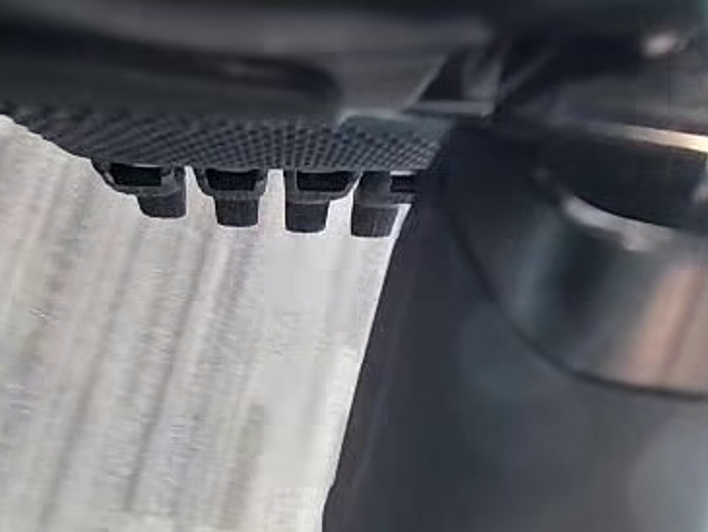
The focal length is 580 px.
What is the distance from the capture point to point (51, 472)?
55.3 centimetres

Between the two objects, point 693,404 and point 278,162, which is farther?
point 278,162

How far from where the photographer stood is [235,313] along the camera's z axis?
684 millimetres

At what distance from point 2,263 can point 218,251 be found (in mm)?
232

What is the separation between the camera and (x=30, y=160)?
1.875 ft

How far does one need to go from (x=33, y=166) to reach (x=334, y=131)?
2.004ft

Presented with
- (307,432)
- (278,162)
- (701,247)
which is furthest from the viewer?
(307,432)

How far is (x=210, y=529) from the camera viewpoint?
2.104 ft

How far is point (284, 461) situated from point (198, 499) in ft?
0.381

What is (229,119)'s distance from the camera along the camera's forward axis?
5.7 cm

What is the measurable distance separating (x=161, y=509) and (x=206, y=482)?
57mm

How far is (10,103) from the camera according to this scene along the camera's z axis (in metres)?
0.060

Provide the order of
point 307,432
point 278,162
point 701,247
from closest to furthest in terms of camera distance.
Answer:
point 701,247
point 278,162
point 307,432

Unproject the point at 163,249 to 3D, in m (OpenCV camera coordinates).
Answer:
(-0.218, -0.019, 0.642)

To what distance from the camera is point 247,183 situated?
0.435ft

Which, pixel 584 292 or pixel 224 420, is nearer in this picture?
pixel 584 292

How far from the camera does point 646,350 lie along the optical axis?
1.72 inches

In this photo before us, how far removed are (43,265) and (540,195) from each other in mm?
622

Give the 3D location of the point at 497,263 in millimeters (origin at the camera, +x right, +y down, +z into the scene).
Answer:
(11, 0, 47)

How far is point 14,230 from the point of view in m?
0.556

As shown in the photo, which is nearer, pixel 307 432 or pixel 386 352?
pixel 386 352

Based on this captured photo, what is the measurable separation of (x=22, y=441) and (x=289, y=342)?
1.053ft

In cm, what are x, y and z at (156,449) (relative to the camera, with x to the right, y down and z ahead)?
(-22.2, 20.6, 61.4)
